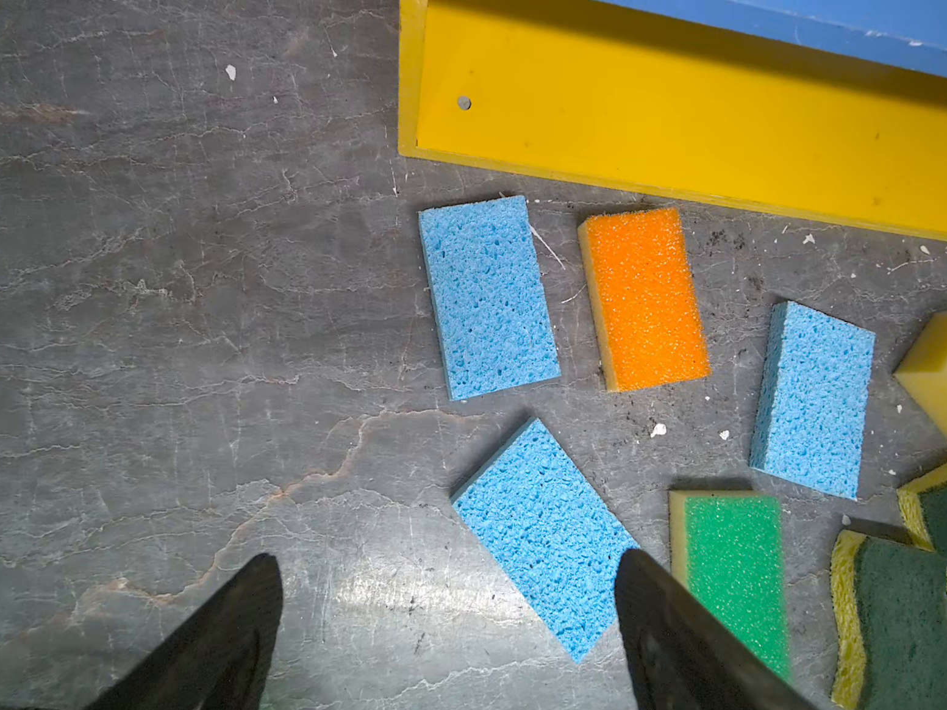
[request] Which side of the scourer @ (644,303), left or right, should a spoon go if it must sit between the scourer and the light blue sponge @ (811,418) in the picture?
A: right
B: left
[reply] A
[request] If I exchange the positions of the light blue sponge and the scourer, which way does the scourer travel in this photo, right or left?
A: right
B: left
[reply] A
